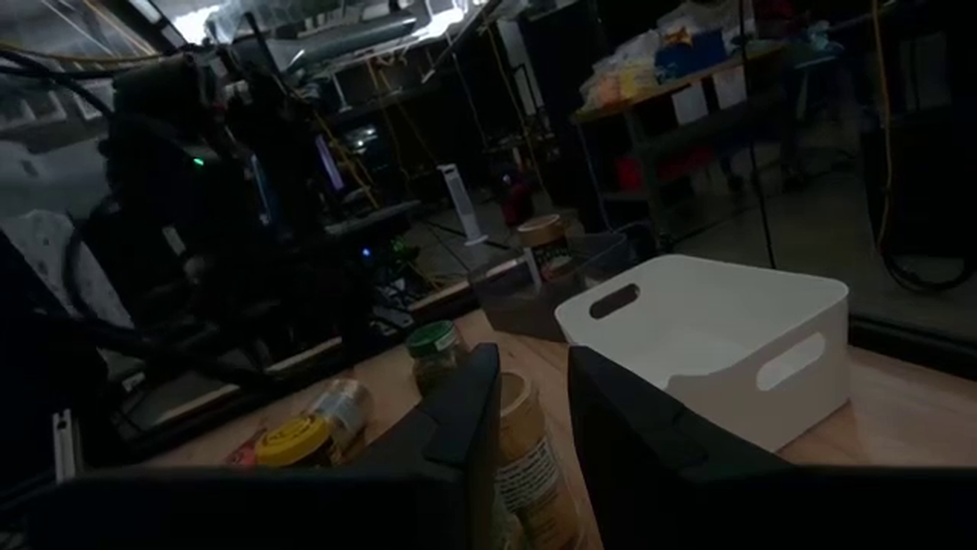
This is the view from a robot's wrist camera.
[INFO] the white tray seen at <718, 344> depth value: 17.5 inches.
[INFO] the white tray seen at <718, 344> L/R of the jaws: Right.
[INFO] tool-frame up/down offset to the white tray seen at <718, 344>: 6.2 inches down.
